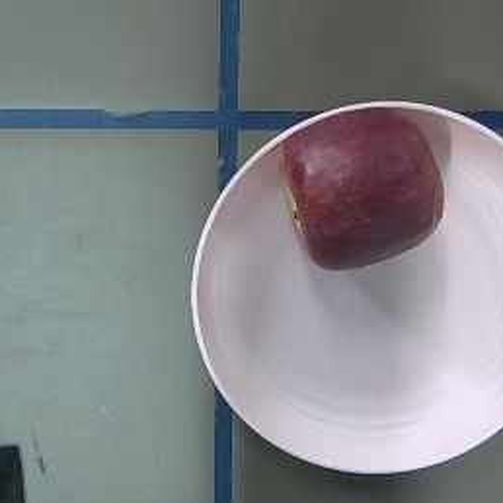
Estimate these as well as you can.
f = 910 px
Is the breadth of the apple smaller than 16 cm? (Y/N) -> Y.
